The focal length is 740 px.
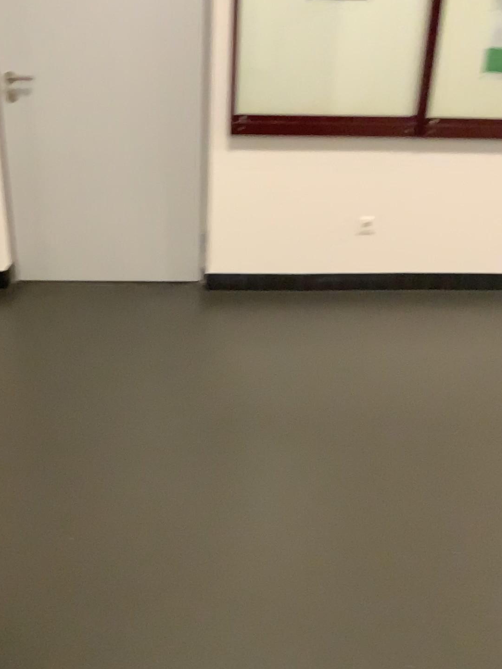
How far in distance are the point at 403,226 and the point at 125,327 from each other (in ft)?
5.04

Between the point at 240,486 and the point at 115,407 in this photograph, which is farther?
the point at 115,407

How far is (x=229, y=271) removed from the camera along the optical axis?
385 centimetres

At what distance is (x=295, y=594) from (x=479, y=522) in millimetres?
660

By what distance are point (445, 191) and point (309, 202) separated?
27.4 inches

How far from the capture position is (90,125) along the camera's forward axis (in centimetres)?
360

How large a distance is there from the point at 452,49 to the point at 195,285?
1.68 m

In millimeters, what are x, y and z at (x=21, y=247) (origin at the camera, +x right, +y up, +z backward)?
(-1193, 453, -3810)

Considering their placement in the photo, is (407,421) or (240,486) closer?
(240,486)

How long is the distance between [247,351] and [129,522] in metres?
1.24

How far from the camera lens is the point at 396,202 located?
151 inches

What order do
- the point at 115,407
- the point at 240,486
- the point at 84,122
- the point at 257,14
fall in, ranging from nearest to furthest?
the point at 240,486, the point at 115,407, the point at 257,14, the point at 84,122

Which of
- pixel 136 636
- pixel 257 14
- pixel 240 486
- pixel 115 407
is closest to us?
pixel 136 636

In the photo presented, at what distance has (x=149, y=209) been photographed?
12.5 feet

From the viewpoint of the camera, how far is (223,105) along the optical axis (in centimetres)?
352

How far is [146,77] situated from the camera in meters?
3.53

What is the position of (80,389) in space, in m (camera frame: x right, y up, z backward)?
(-0.67, -0.22, -2.86)

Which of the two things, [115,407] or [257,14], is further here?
[257,14]

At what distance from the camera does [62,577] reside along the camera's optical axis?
1924 millimetres

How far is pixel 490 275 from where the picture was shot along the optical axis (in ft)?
13.3

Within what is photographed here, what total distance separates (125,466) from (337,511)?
0.70 meters

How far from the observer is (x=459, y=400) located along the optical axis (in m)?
2.94

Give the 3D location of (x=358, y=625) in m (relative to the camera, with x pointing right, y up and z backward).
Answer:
(0.26, -0.72, -1.83)
